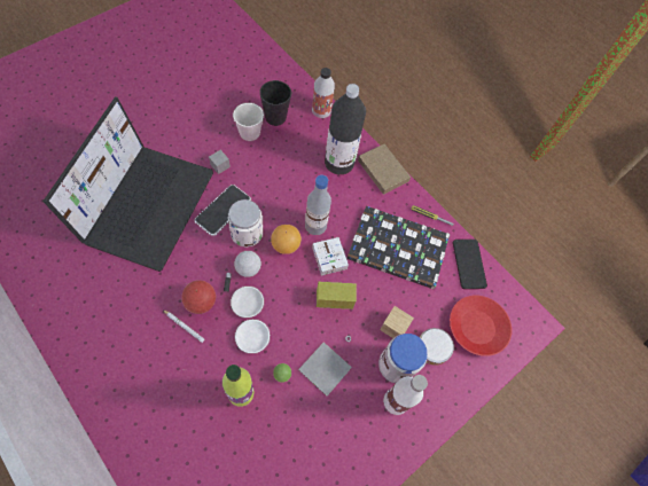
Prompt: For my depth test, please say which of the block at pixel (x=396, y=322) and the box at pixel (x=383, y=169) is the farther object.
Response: The box.

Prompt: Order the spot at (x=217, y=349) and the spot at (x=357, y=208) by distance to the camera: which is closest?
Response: The spot at (x=217, y=349).

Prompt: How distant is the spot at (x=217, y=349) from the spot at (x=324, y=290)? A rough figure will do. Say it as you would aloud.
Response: Twenty-nine centimetres.

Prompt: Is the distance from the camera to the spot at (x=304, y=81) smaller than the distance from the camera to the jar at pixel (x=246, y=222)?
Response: No.

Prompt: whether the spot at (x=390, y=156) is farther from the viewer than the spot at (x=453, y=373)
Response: Yes.

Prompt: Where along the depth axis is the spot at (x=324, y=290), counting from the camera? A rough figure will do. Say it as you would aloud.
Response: One hundred twenty-nine centimetres.

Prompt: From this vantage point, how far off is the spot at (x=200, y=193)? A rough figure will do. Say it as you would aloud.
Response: One hundred forty-four centimetres.

